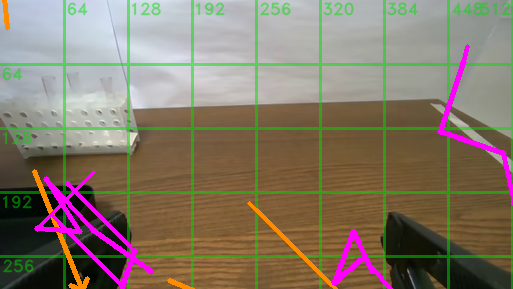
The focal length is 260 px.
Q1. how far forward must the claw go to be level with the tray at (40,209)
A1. 134 millimeters

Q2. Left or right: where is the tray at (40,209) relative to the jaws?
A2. left

